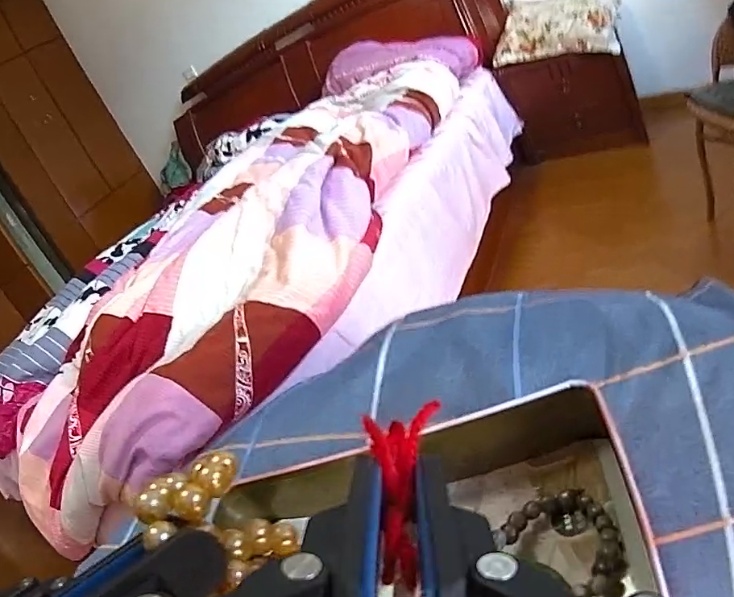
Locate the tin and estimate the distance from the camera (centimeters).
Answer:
(574,418), 20.0 centimeters

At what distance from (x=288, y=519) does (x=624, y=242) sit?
1.354 m

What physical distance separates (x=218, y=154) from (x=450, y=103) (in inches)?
50.23

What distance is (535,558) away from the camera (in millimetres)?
174

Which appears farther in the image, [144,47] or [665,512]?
[144,47]

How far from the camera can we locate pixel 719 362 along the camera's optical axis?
7.56 inches

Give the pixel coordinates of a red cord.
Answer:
(400, 442)

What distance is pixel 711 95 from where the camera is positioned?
2.810 ft

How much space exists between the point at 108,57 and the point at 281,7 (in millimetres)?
1506

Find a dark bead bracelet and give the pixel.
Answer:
(598,539)

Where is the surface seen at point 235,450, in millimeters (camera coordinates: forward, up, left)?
(325, -104, 93)

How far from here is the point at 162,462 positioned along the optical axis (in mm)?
544

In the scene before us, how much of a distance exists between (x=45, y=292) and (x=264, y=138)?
1.745 m

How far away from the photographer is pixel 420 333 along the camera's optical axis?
0.330 meters

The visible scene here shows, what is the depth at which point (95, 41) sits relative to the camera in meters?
2.805

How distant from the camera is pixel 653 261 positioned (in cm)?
118.1

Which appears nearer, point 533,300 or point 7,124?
point 533,300

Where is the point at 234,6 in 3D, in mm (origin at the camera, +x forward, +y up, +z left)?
(2357, 1650, 747)

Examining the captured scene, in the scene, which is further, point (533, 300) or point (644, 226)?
point (644, 226)

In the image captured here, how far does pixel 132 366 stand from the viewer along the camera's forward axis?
0.813 metres
